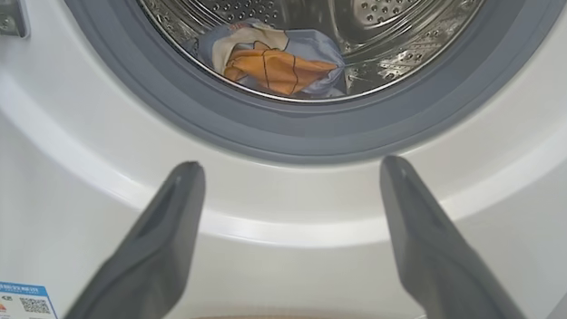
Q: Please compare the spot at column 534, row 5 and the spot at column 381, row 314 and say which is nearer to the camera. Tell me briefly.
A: That's the spot at column 534, row 5.
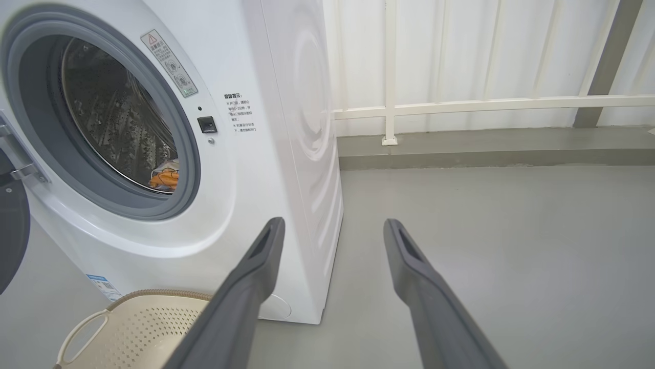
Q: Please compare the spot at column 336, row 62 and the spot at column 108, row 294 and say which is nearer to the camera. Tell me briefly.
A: That's the spot at column 108, row 294.
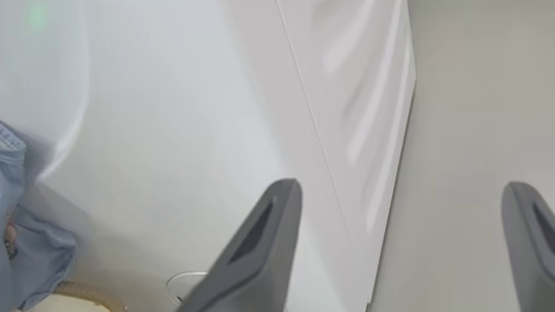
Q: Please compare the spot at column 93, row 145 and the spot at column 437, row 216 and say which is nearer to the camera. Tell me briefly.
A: That's the spot at column 93, row 145.
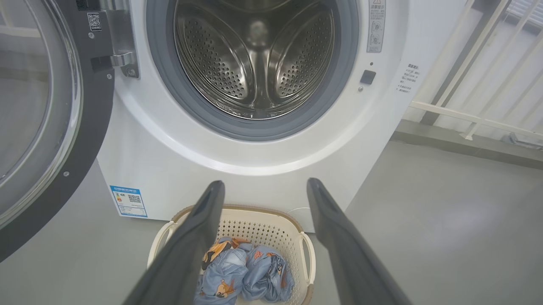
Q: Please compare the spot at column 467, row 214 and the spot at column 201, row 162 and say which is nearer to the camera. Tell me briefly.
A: That's the spot at column 201, row 162.
